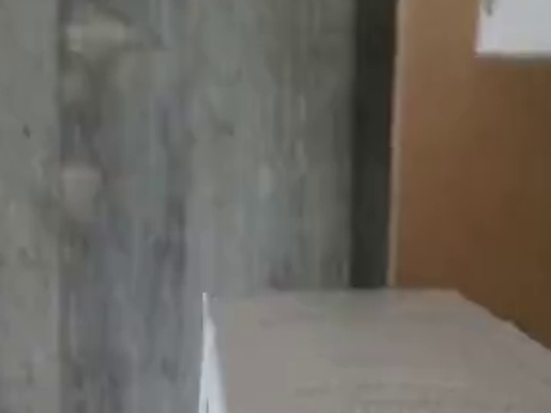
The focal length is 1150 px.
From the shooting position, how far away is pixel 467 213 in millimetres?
307

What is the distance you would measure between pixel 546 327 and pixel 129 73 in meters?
0.146

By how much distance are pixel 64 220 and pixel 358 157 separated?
97 millimetres

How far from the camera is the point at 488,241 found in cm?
30.8

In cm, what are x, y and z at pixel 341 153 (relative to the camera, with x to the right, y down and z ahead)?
(2.1, -1.7, 37.2)

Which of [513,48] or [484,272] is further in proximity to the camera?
[484,272]

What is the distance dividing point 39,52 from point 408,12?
12.1 cm

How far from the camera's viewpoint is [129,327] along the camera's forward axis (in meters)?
0.369

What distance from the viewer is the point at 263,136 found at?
368mm

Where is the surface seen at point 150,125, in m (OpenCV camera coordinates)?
(-0.040, -0.026, 0.362)

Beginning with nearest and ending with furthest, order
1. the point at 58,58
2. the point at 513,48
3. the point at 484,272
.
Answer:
the point at 513,48 → the point at 484,272 → the point at 58,58

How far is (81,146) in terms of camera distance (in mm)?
360

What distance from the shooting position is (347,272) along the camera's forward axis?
37.8 cm

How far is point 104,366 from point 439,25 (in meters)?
0.155

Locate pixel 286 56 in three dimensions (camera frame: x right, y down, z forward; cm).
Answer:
(0.3, -4.8, 36.6)

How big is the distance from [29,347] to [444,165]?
148 millimetres

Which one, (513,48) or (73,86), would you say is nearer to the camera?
(513,48)

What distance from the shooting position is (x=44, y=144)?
358 millimetres

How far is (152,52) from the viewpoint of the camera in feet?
1.179

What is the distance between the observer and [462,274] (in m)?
0.309

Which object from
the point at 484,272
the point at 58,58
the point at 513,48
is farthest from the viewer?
the point at 58,58

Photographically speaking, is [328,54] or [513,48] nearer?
[513,48]

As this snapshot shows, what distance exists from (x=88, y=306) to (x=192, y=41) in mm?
91
